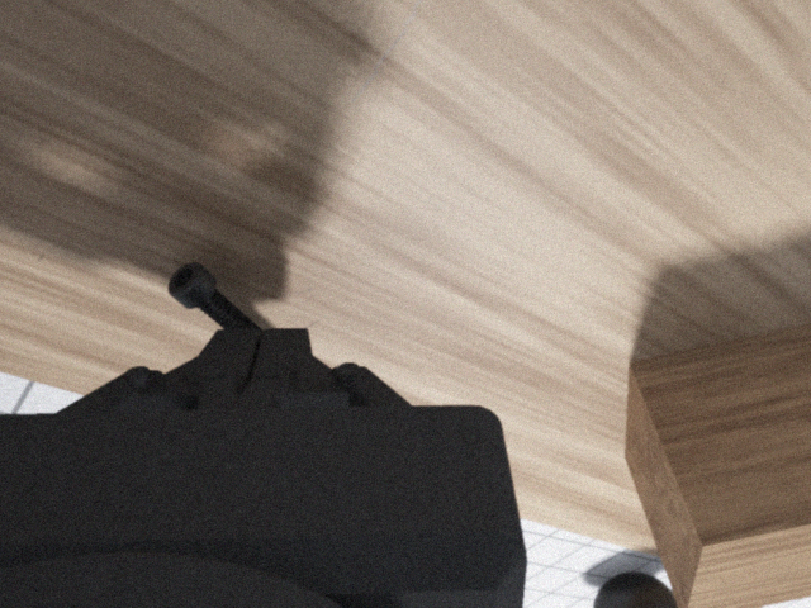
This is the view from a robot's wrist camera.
Input: Is the bolt less than 10 mm from where the fingers end?
A. Yes B. No
Output: B
Input: How far off is pixel (570, 579) from the hand's fingertips?
A. 222 mm B. 111 mm C. 444 mm
Output: A
Input: How far do I need to slide sideways to line up with the block?
A. left by 122 mm B. right by 122 mm
Output: B
Input: How far would my fingertips travel in a straight line to get to pixel (567, 409)?
A. 59 mm B. 297 mm C. 101 mm D. 173 mm
Output: C
Input: From the gripper's perspective, how far above or below its aim is the block?
A. up by 33 mm B. down by 33 mm
Output: B
Input: Does the end effector need a leftward or rightward shift to align with pixel (635, 590)?
A. left B. right
Output: B
Input: wrist cam says up or down from the tool axis for pixel (635, 590)?
A. down B. up
Output: A
